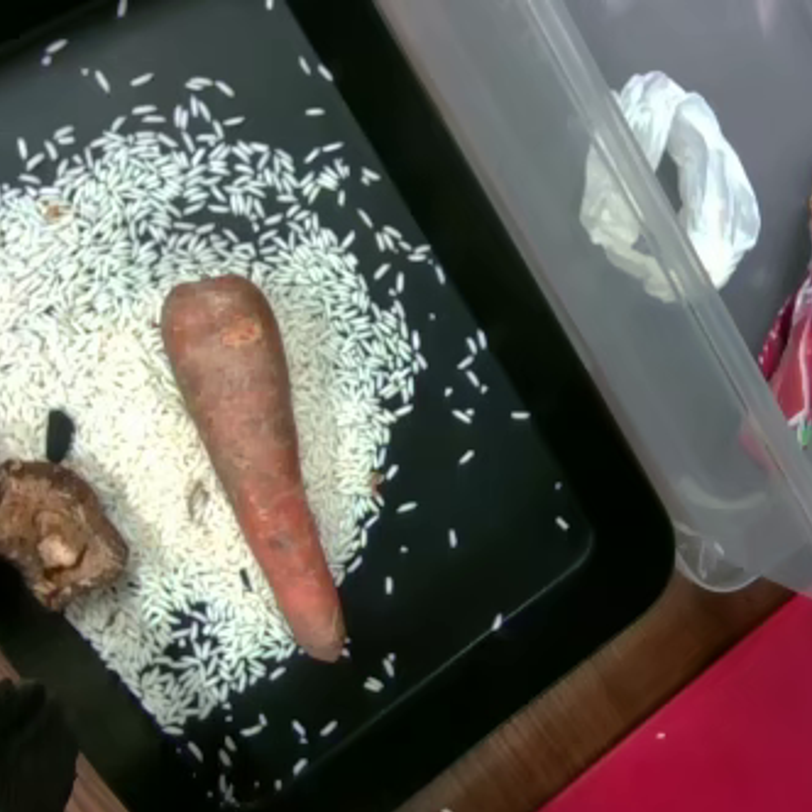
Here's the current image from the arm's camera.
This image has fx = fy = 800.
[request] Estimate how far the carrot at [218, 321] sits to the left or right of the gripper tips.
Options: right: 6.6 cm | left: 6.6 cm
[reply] left: 6.6 cm
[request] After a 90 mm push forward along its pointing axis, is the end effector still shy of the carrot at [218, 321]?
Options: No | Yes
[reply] Yes
